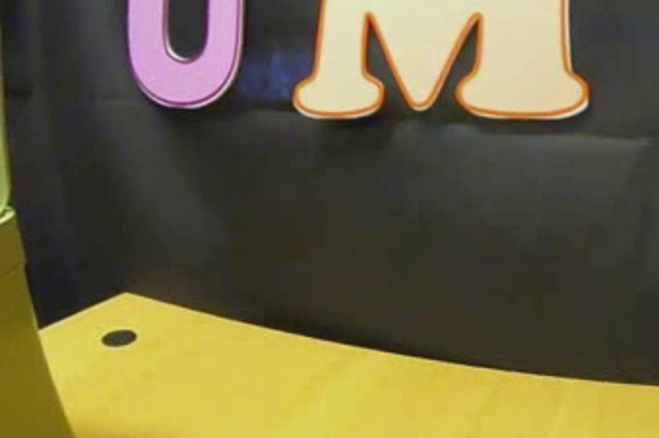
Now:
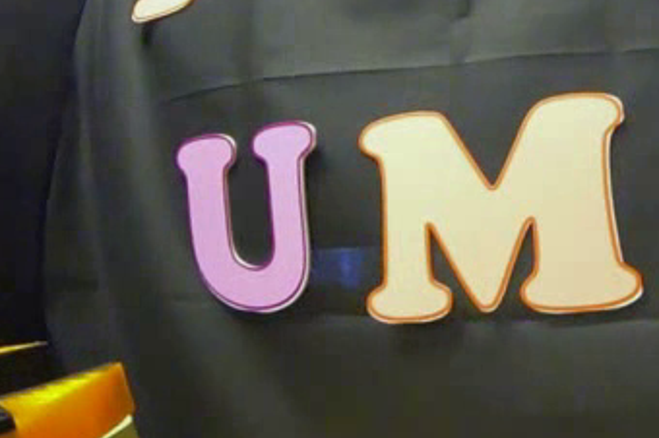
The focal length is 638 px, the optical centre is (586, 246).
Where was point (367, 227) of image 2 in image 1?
[305, 19]
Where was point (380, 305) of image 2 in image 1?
[308, 98]
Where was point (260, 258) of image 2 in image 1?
[192, 51]
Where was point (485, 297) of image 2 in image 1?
[419, 94]
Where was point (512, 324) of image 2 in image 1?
[444, 127]
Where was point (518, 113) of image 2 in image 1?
out of view
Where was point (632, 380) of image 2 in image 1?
[562, 202]
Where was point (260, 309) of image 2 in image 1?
[186, 104]
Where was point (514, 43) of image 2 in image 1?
out of view
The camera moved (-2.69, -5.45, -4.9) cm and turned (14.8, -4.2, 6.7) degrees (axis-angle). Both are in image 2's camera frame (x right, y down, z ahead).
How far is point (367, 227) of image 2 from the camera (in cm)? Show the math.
Same point in image 1: (305, 19)
Lens distortion: too large to triangulate
Depth by eye ≈ 82.2 cm
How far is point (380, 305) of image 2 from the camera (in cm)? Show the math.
Same point in image 1: (308, 98)
Lens distortion: too large to triangulate
Depth by eye ≈ 81.4 cm
